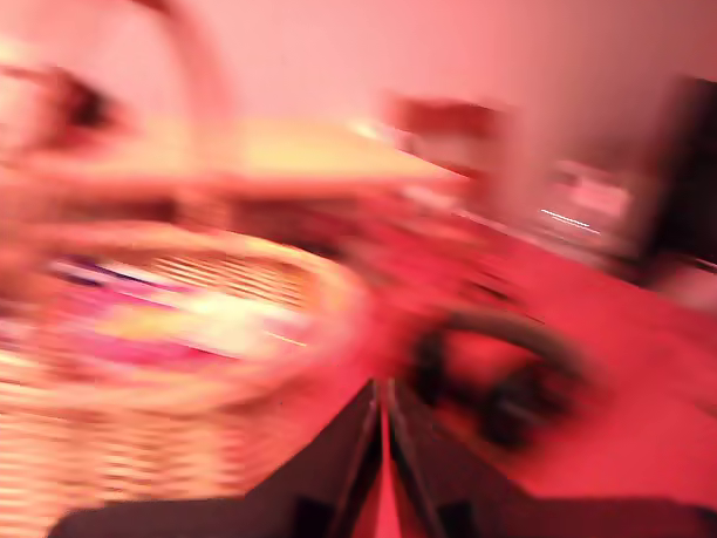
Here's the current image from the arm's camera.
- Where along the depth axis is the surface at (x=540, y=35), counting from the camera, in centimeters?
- Approx. 123.5 centimeters.
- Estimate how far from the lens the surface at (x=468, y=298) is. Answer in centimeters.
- Approx. 60.7 centimeters.
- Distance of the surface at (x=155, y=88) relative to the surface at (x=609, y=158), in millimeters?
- Approx. 1443 millimeters.
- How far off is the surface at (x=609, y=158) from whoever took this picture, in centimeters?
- Approx. 169.2 centimeters.
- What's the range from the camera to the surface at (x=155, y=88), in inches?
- Approx. 29.0 inches.
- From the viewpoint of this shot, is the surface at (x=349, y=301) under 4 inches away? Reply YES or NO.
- NO.
